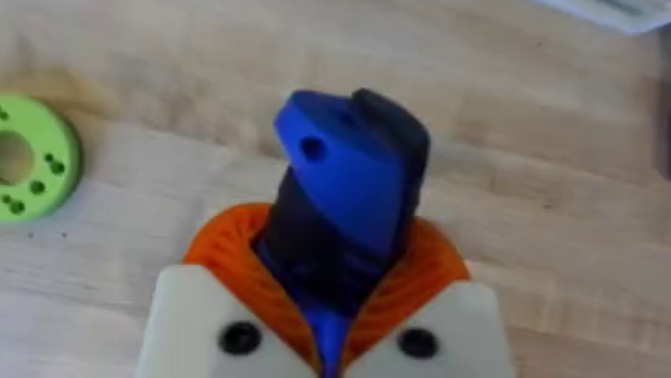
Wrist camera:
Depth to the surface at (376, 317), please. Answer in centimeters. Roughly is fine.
The camera is 15 centimetres from the surface at (376, 317).
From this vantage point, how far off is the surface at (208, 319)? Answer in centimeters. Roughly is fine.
Around 14 centimetres.
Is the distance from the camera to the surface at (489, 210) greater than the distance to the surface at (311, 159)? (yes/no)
Yes
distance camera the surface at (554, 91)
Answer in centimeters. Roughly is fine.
Its depth is about 48 centimetres.
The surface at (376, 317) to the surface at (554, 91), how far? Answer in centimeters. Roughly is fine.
My estimate is 39 centimetres.
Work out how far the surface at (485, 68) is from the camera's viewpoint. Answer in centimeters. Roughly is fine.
Roughly 46 centimetres from the viewpoint.
